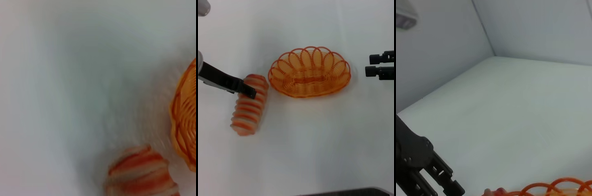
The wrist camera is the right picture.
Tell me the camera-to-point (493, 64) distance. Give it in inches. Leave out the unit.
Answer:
36.4
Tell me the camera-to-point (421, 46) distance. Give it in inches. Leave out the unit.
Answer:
36.1
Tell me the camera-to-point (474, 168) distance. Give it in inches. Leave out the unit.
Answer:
21.4
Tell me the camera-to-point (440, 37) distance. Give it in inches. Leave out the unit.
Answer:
36.7
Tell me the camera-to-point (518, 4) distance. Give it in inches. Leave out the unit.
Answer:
30.5
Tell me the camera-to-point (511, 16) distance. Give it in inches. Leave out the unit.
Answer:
32.3
